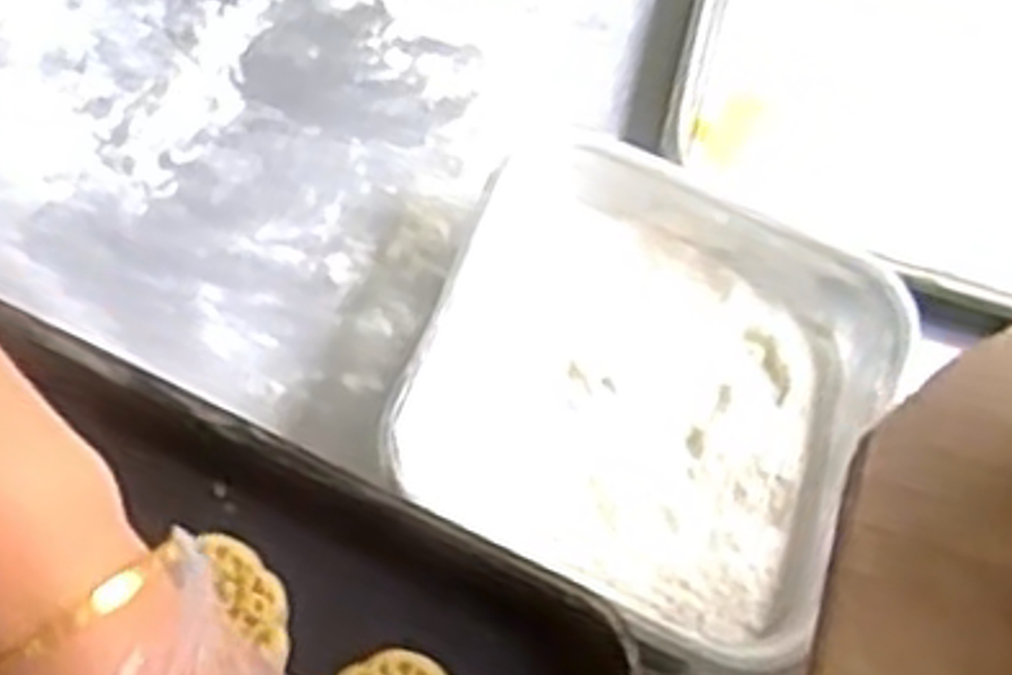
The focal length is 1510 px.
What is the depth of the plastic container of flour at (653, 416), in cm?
54.3
